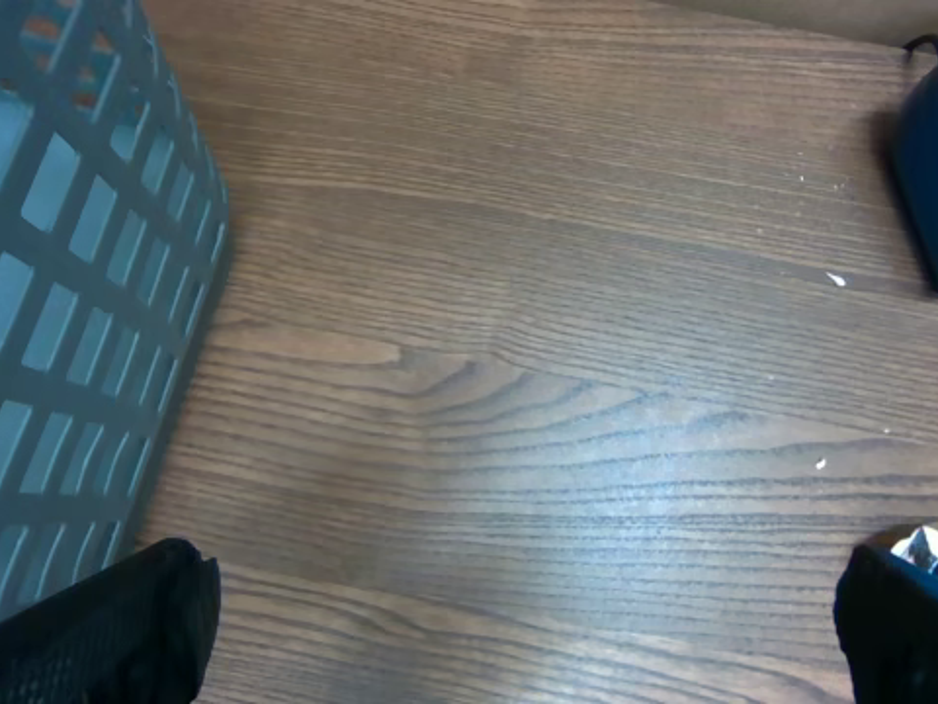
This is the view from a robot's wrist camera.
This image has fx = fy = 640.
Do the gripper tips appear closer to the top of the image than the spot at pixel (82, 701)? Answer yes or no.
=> Yes.
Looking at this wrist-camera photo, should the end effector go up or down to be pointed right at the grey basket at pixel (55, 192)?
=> up
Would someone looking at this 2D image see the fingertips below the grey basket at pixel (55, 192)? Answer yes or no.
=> Yes.
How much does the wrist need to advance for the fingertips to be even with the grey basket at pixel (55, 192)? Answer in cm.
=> 10.9
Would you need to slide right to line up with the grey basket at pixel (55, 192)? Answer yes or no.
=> No.
